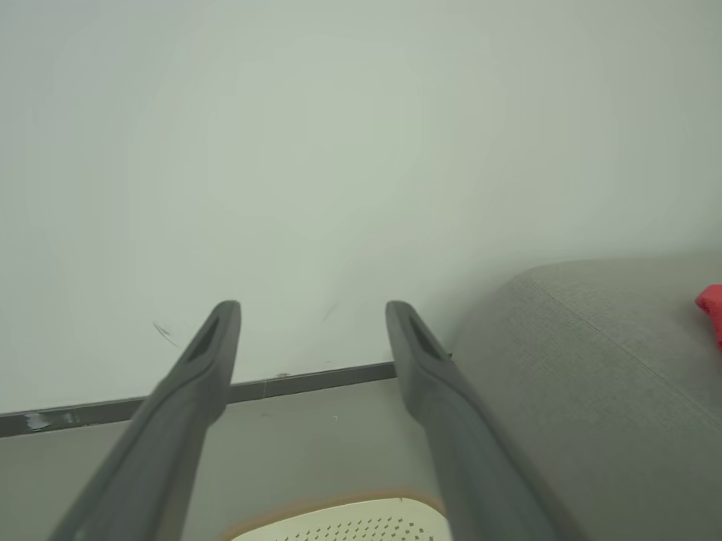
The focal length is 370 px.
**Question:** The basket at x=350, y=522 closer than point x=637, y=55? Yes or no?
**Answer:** Yes

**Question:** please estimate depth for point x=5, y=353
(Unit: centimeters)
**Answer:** The z-distance from the camera to point x=5, y=353 is 42.2 centimeters.

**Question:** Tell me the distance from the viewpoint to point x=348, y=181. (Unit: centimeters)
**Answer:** The camera sees point x=348, y=181 at a depth of 48.2 centimeters.

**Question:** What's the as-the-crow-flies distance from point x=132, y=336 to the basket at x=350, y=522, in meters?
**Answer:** The real-world distance between point x=132, y=336 and the basket at x=350, y=522 is approximately 0.372 meters.

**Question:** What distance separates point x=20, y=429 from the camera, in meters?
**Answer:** Point x=20, y=429 lies at roughly 0.487 meters from the camera.

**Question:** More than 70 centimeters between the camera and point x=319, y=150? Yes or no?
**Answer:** No

